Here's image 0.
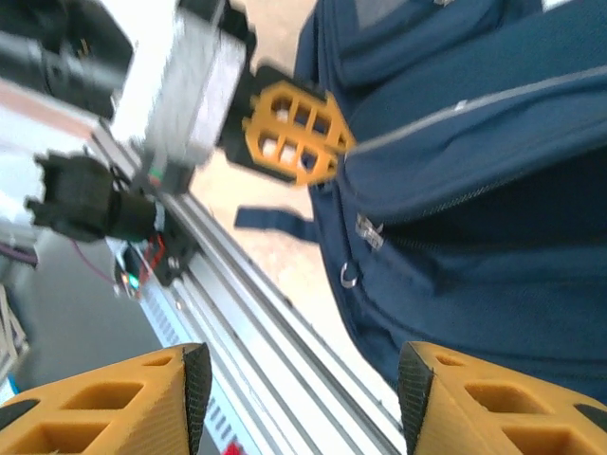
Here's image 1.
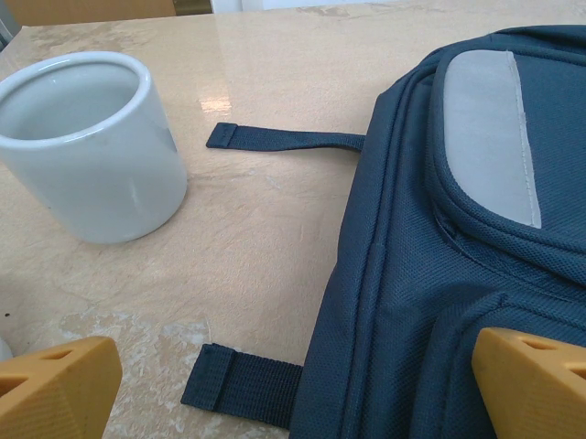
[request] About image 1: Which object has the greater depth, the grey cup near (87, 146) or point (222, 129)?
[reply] point (222, 129)
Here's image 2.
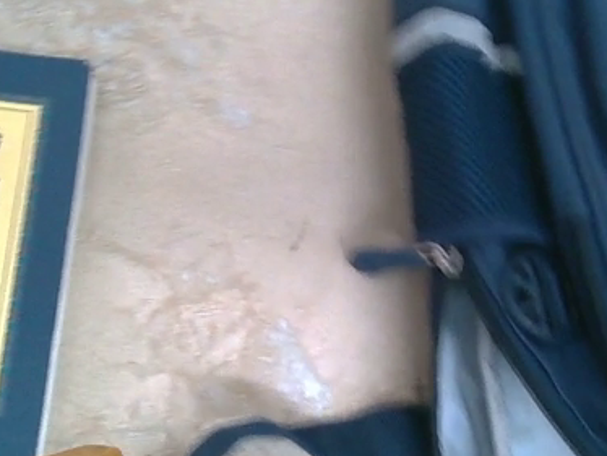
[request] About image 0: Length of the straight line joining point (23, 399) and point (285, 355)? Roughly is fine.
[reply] 294 millimeters
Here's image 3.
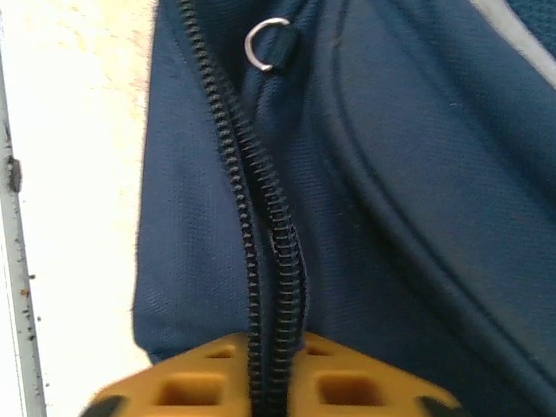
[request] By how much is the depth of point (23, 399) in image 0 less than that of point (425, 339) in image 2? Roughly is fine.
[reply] 178 millimeters
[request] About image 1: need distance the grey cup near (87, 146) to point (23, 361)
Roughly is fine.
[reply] 96 millimeters
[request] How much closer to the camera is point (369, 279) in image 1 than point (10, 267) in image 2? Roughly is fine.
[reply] 88 millimeters
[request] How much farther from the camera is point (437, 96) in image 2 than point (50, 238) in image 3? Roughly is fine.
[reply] 97 millimeters
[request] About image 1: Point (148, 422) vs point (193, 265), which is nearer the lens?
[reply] point (148, 422)
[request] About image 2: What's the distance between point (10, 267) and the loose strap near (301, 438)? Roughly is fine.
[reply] 109 millimeters
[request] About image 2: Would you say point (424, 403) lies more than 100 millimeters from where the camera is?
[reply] yes
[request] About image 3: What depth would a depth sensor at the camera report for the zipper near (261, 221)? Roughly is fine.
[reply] 88 millimeters
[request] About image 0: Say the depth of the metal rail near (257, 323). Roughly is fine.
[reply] 371 millimeters
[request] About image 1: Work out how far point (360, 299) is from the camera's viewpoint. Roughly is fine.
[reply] 111 millimeters
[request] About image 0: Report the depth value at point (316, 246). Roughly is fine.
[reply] 353 millimeters
